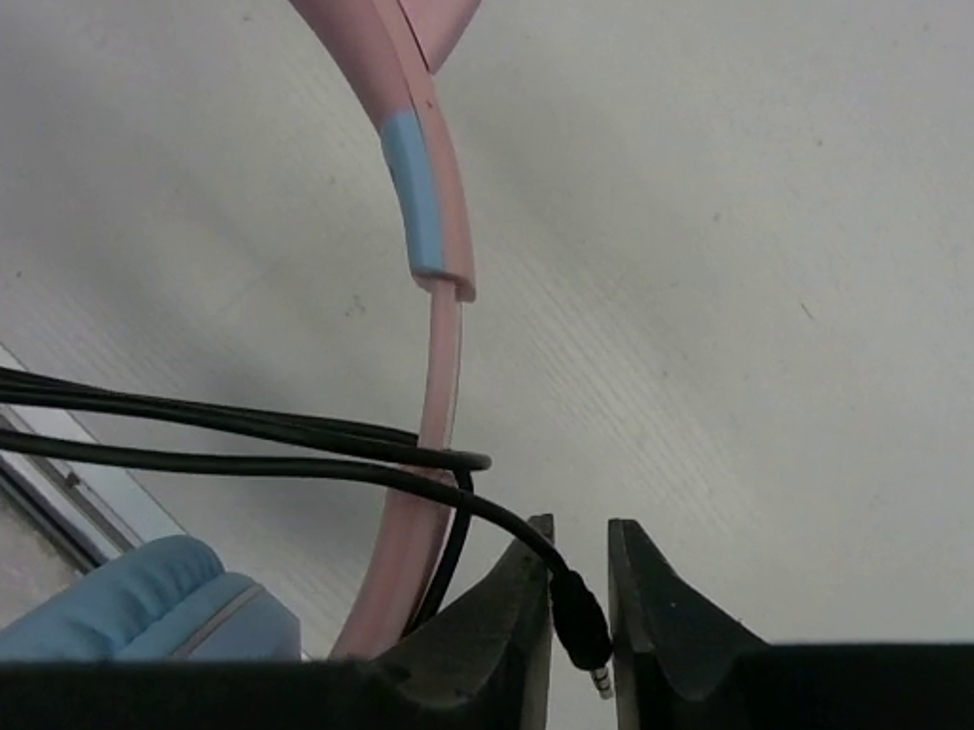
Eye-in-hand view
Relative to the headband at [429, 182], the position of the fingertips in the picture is lower.
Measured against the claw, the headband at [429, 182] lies left.
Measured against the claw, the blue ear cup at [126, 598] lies left.
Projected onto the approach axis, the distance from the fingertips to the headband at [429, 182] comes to 1.2 cm.
